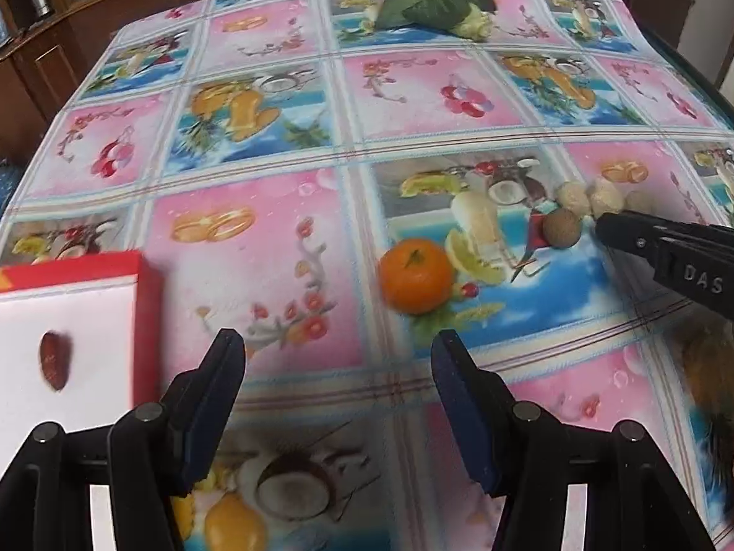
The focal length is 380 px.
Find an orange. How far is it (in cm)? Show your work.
Location: (416, 274)
Endpoints: (381, 294), (448, 259)
Size in pixels = sqrt((448 - 381)^2 + (294 - 259)^2) = 76 px
Real size: about 3.4 cm
Depth = focal length * real size / size in pixels = 380 * 3.4 / 76 = 17.0 cm
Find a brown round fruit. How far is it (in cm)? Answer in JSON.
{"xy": [560, 227], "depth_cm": 18.2}
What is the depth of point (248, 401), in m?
0.160
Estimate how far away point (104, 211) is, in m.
0.241
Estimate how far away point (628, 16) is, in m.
0.382
